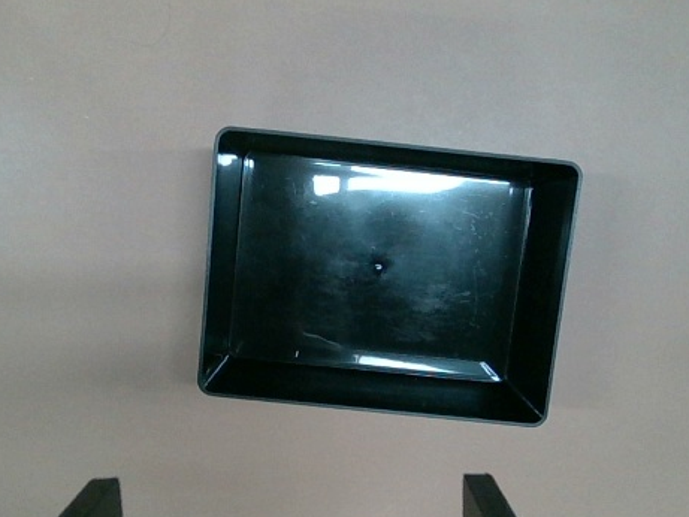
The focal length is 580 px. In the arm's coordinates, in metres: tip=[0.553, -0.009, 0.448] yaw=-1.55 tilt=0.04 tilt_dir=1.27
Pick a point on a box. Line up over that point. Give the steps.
Box: at (223, 272)
Going straight down, the gripper lands at: (331, 285)
Error right in the picture: about -0.108 m
Error up in the picture: about 0.019 m
Picture right, in the arm's axes = (cos(yaw), sin(yaw)) = (cos(-1.55), sin(-1.55)) = (0.021, -1.000)
Picture up, in the arm's axes = (-sin(yaw), cos(yaw)) = (1.000, 0.021)
Move = error right * picture right + error up * picture up = -0.108 * (0.021, -1.000) + 0.019 * (1.000, 0.021) = (0.017, 0.108) m
Goal = tip + move = (0.553, -0.009) + (0.017, 0.108) = (0.570, 0.099) m
Distance to move = sqrt(0.017^2 + 0.108^2) = 0.109 m
Lined up before the move (within 0.02 m)? 0.109 >= 0.02, so no
